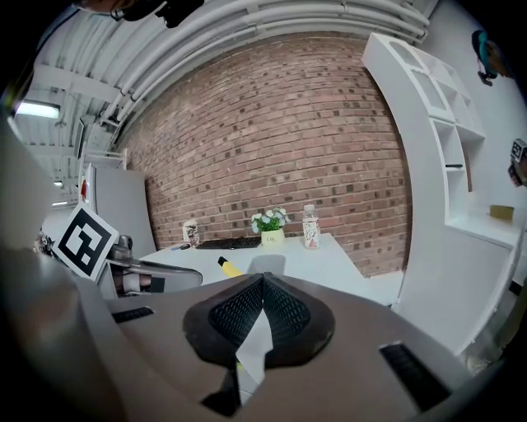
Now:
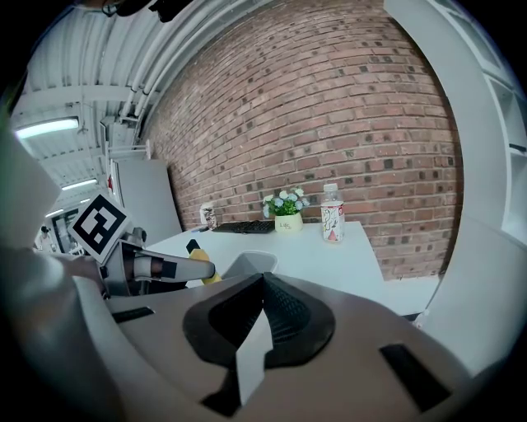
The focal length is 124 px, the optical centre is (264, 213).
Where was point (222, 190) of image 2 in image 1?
[206, 208]
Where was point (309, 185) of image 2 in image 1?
[288, 205]
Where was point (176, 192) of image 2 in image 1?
[152, 207]
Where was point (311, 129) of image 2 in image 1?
[291, 161]
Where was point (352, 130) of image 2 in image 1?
[323, 163]
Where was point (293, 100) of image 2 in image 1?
[278, 135]
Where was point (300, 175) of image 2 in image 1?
[281, 197]
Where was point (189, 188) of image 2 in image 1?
[168, 204]
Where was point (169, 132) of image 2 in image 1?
[150, 144]
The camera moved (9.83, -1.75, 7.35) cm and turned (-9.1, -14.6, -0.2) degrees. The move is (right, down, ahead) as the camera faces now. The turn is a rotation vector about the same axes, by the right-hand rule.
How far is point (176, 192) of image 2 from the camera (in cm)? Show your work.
Same point in image 1: (152, 207)
Lens distortion: too large to triangulate
Depth by eye ≈ 117.2 cm
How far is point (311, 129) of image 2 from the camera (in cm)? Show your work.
Same point in image 1: (291, 161)
Lens distortion: too large to triangulate
Depth by eye ≈ 47.7 cm
